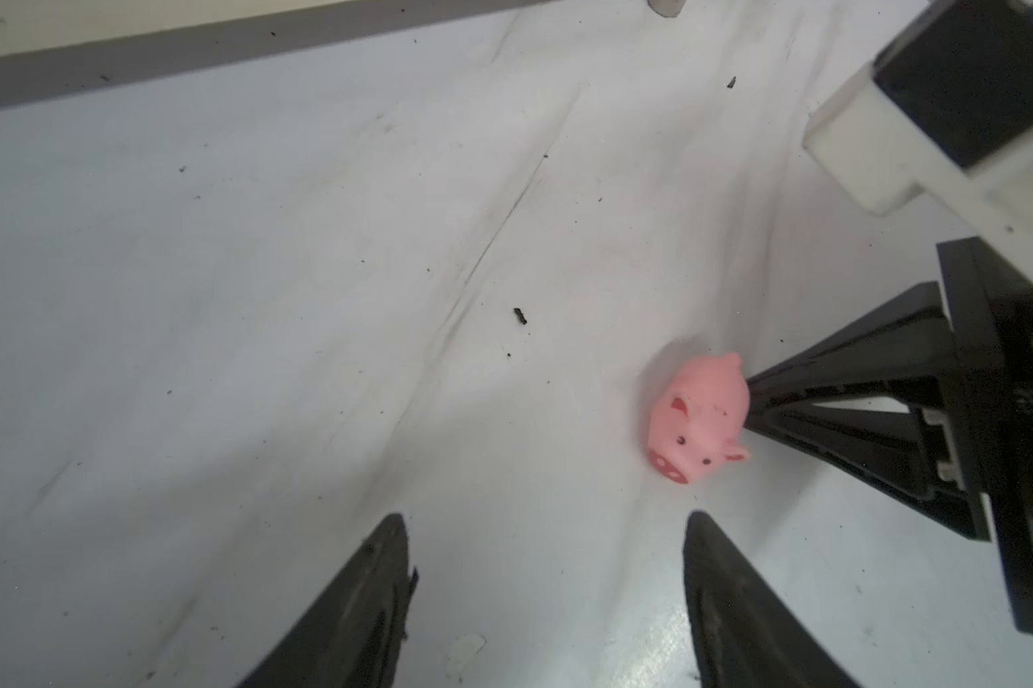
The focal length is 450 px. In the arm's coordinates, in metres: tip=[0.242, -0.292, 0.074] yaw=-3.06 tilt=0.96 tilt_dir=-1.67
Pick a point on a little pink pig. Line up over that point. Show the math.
Little pink pig: pixel (703, 405)
Going straight down, the gripper lands at: (492, 539)
Gap right in the picture ≈ 0.073 m
Gap up in the picture ≈ 0.040 m
Picture right, in the arm's axes = (cos(yaw), sin(yaw)) = (cos(-3.06), sin(-3.06)) = (-0.997, -0.082)
Picture up, in the arm's axes = (-sin(yaw), cos(yaw)) = (0.082, -0.997)
Move = gap right × picture right + gap up × picture up = 0.073 × (-0.997, -0.082) + 0.040 × (0.082, -0.997) = (-0.070, -0.046) m
Goal = tip + move = (0.242, -0.292) + (-0.070, -0.046) = (0.172, -0.338) m
Length of the move = √((-0.070)² + (-0.046)²) = 0.084 m
Lined up before moving (within 0.02 m)? 0.084 ≥ 0.02, so no
